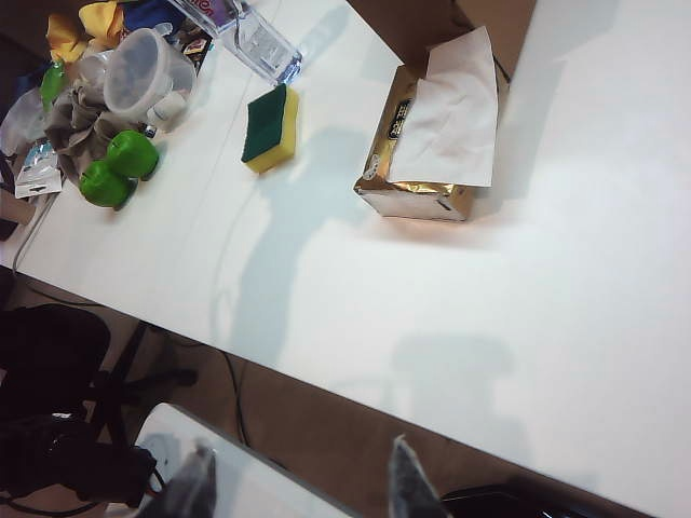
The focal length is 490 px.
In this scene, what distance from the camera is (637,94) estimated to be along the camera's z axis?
0.378 meters

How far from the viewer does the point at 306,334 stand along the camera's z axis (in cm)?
50.8

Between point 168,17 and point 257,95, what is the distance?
1.333 ft

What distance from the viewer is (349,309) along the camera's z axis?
1.584 ft

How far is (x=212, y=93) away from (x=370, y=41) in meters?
0.355

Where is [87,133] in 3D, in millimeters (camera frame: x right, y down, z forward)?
(-496, -234, 928)

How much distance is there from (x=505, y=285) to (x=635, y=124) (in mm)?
153

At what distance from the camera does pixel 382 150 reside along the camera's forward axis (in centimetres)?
43.7

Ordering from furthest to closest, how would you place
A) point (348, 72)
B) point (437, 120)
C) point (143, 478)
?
point (348, 72) → point (143, 478) → point (437, 120)

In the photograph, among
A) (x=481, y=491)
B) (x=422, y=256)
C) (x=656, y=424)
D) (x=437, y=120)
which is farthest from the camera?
(x=481, y=491)

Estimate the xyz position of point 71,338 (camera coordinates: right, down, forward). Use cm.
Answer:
(-99.3, 28.7, 175.1)

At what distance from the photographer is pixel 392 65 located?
57.4 centimetres

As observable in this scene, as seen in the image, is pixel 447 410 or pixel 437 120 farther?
pixel 437 120

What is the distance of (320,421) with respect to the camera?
4.784 ft

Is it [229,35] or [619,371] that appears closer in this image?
[619,371]

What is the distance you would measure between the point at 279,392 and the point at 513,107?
134.6 cm

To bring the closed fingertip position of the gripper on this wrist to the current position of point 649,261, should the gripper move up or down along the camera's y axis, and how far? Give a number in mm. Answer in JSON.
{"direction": "up", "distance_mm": 34}

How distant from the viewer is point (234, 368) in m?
1.783

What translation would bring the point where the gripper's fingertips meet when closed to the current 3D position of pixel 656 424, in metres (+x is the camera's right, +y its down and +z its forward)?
(0.193, 0.064, 0.202)

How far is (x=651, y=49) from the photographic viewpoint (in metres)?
0.383

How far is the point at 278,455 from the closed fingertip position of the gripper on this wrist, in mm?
1541

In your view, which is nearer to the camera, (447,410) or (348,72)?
(447,410)

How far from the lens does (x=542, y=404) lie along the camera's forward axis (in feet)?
1.123

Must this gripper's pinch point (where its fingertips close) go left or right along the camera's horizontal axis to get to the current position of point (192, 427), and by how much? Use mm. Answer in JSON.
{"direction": "left", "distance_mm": 179}

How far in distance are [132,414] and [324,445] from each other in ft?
3.463

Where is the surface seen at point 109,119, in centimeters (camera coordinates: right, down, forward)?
(-44.4, -25.4, 90.5)

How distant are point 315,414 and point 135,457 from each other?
0.964 metres
